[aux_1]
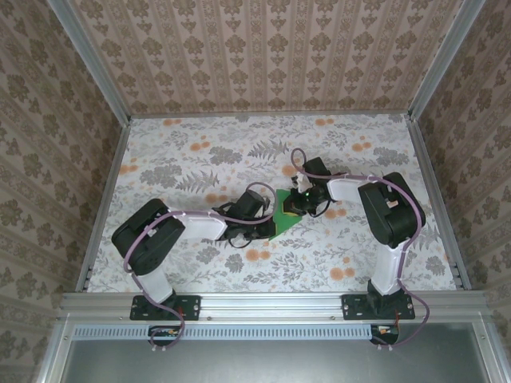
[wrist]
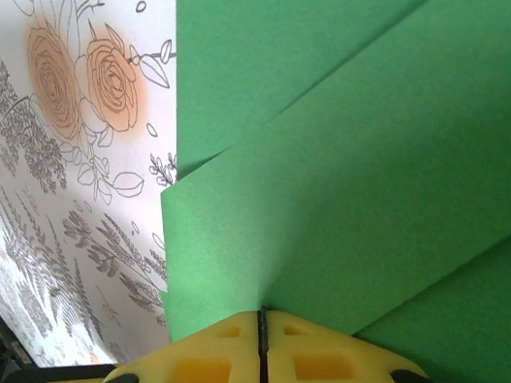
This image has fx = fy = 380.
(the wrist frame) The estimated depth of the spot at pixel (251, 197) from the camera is 0.082 meters.
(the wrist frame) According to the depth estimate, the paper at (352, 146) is 0.063 meters from the camera.
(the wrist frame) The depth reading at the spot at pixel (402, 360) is 0.066 meters.
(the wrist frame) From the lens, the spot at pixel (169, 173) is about 0.102 meters away.
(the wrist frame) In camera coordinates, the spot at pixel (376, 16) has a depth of 0.053 meters.
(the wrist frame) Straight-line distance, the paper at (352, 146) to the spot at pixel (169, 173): 0.056 meters.
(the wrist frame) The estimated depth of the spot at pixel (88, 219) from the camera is 0.154 meters.
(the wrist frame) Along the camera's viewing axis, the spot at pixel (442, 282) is 0.061 meters out.
